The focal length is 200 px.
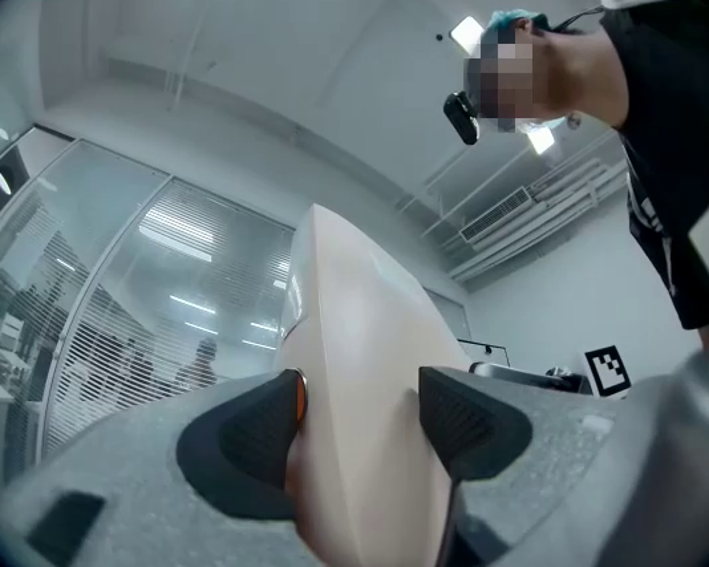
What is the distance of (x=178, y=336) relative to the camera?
31.50 inches

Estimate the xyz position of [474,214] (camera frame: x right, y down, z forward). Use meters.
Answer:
(1.676, -0.953, 2.440)

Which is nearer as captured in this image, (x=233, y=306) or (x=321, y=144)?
(x=233, y=306)

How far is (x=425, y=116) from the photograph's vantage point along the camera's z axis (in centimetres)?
150.9

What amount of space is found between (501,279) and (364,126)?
8.205 ft

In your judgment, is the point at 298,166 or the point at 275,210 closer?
the point at 275,210

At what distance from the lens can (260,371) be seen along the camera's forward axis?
0.964m

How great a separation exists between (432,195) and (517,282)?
155.5 cm

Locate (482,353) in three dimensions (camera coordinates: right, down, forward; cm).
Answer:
(119.2, 67.6, 164.3)

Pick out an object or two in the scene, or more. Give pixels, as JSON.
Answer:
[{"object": "board", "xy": [361, 377]}]

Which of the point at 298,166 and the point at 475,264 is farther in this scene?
the point at 475,264

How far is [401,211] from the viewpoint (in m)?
2.505

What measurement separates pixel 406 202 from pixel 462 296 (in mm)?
1486

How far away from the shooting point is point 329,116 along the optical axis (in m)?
1.570

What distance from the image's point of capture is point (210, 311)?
94.2 cm

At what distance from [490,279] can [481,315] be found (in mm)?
526

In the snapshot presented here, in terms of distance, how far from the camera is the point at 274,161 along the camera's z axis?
1658mm

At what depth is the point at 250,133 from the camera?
1.639 metres
